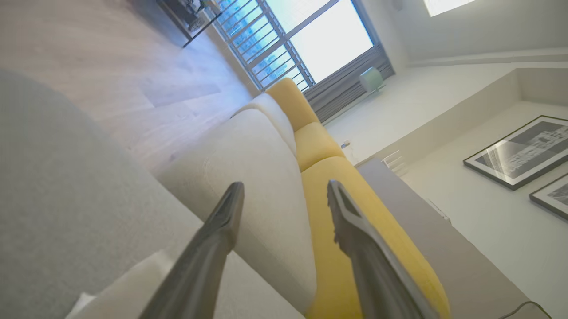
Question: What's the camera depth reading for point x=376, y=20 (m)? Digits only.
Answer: 3.09

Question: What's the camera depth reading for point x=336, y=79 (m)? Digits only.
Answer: 3.44

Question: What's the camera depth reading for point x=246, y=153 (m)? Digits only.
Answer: 0.73

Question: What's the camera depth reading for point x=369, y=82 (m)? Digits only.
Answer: 2.94

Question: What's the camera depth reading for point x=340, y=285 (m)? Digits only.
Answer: 0.70

